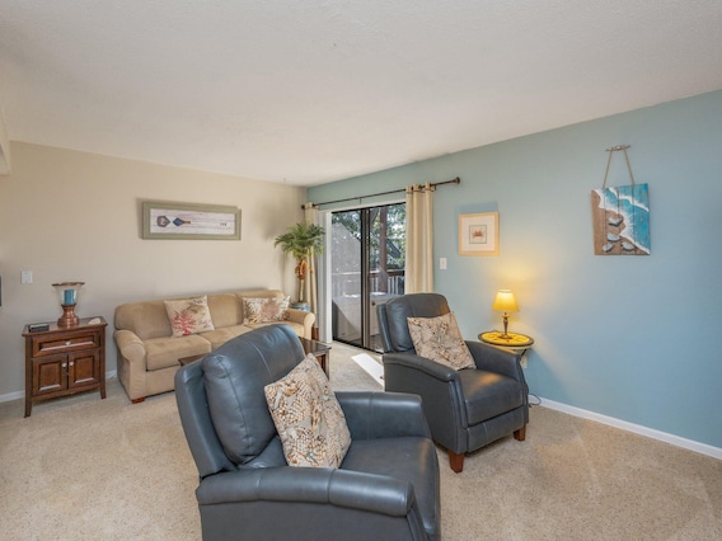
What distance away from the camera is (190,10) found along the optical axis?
1.67 meters

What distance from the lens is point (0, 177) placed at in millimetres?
3472

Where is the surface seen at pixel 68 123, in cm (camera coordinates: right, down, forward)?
(-238, -120, 307)

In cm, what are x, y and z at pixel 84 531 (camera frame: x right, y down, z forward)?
(-137, 130, 187)

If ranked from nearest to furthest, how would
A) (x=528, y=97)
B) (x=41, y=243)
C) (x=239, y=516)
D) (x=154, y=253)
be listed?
(x=239, y=516), (x=528, y=97), (x=41, y=243), (x=154, y=253)

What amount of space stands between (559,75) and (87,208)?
4.44 meters

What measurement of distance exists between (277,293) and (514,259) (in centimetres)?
307

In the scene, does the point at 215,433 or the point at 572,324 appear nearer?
the point at 215,433

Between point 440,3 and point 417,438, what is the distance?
195cm

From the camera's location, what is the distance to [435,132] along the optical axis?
326 centimetres

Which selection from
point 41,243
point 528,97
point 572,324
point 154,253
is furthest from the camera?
point 154,253

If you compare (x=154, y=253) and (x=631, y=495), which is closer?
(x=631, y=495)

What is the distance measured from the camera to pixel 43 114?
9.43 ft

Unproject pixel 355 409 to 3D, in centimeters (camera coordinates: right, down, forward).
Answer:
(-3, 68, 182)

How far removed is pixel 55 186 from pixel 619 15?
4693 millimetres

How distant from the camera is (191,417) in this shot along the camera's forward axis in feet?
4.46

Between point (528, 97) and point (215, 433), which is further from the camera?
point (528, 97)

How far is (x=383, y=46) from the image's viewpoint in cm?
194

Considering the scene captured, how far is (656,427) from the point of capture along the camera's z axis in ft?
8.87

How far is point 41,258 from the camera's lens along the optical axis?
369 cm

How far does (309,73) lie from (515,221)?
2.24 meters

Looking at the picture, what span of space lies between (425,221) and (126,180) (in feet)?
11.0

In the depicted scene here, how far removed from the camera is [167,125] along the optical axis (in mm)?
3096
